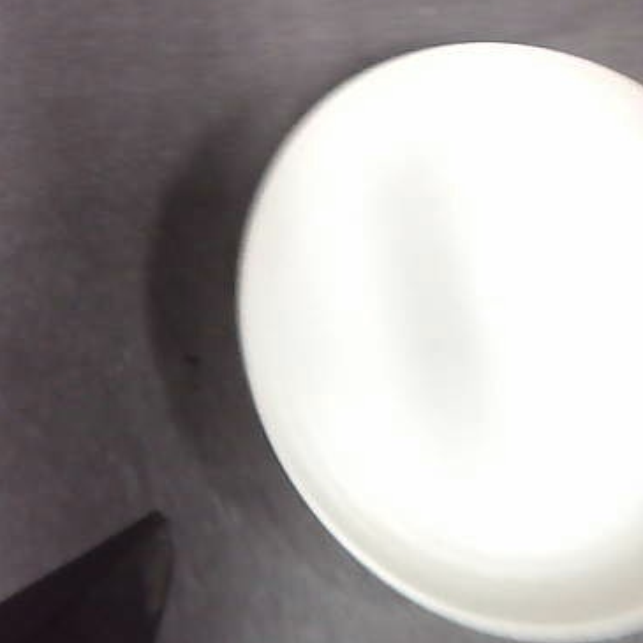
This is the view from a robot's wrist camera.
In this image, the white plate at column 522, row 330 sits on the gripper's right.
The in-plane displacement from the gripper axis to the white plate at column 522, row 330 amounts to 0.032 m right and 0.028 m down.
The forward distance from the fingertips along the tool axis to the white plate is 0.169 m.
